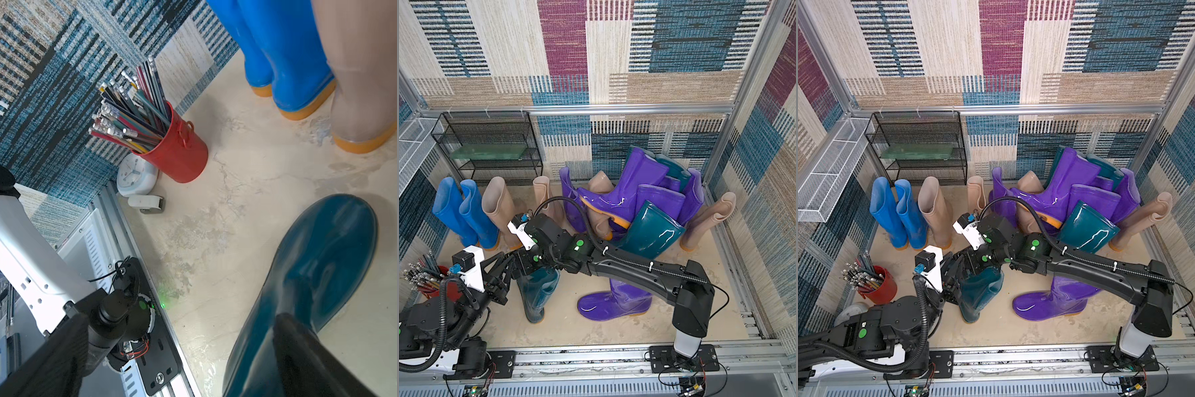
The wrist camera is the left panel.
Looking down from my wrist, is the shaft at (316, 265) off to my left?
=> Nope
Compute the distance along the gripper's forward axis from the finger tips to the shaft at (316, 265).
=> Roughly 5 inches
